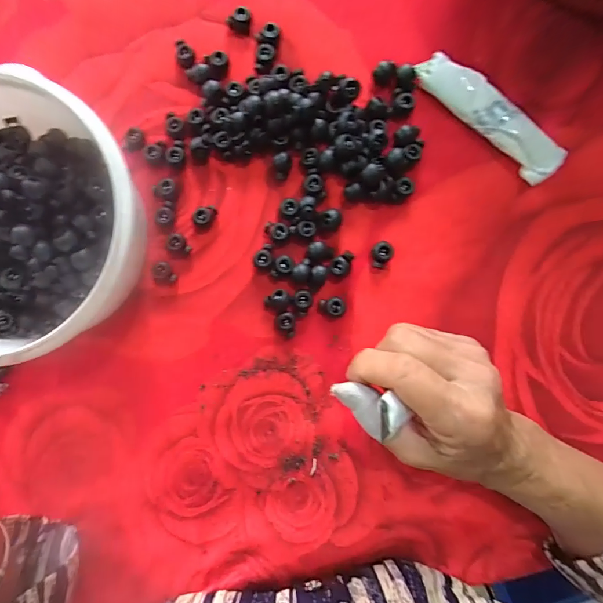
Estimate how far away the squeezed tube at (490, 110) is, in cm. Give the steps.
Endpoints: (427, 59), (554, 173)
Actual size ≈ 11.9 cm
Size in the image = √((554 - 427)² + (173 - 59)²) = 171 px
Focal length ≈ 370 px
Depth = focal length · actual size / size in the image = 370 · 11.9 / 171 = 25.7 cm
